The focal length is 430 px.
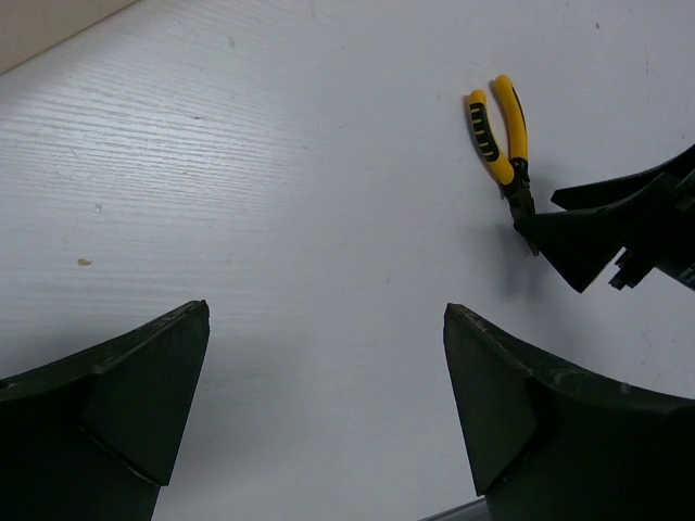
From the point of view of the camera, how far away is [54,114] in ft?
0.695

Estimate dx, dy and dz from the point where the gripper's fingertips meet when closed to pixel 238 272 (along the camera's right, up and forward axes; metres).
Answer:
(-0.057, 0.012, 0.116)

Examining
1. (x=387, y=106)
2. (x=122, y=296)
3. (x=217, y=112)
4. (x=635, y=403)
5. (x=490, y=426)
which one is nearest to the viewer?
(x=635, y=403)

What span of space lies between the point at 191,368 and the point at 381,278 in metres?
0.203

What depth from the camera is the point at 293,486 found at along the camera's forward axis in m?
0.294

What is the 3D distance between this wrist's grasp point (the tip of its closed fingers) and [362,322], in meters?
0.168

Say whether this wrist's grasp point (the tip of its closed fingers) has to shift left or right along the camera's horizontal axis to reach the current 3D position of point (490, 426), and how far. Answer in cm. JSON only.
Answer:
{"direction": "right", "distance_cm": 4.2}

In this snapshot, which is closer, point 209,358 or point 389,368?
point 209,358

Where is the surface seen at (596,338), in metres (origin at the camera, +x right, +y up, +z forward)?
(0.292, -0.083, 0.480)

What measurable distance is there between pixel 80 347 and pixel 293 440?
0.147 metres

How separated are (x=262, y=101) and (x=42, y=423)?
0.235m

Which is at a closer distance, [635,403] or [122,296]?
[635,403]

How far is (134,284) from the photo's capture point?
23.5cm

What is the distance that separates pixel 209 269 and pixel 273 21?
16.1cm

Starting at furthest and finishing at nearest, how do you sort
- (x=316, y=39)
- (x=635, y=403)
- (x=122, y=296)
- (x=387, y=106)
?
1. (x=387, y=106)
2. (x=316, y=39)
3. (x=122, y=296)
4. (x=635, y=403)

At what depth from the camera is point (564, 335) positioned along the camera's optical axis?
0.446 metres

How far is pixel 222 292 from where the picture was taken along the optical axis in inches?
10.26

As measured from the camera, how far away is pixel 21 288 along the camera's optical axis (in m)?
0.209

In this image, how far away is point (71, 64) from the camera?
0.214 metres

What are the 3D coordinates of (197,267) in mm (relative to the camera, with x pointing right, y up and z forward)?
(-84, -2, 252)

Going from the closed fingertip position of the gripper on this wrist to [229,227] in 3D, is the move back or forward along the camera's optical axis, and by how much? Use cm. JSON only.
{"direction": "forward", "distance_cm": 11.1}

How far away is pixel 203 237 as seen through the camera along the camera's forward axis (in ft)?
0.830

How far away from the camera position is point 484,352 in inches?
4.14

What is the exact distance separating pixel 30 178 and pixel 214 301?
11.2 centimetres

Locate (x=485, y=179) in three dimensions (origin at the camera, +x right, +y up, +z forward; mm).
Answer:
(128, 74, 372)

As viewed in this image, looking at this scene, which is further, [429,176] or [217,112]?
[429,176]

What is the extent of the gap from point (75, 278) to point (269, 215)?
4.48 inches
